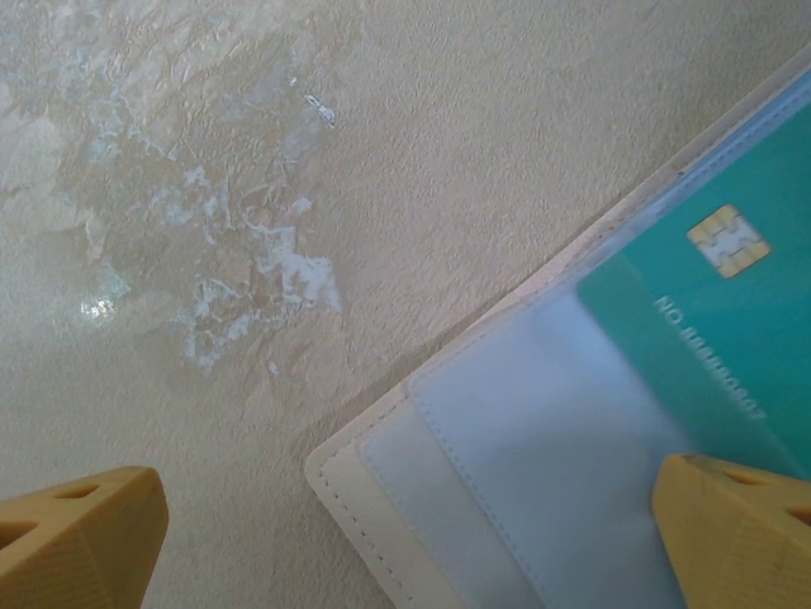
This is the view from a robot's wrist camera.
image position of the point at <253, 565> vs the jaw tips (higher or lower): lower
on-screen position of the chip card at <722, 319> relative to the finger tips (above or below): above
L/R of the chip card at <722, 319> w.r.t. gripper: right
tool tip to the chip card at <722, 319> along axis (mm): 17
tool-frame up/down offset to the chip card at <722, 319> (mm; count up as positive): 26
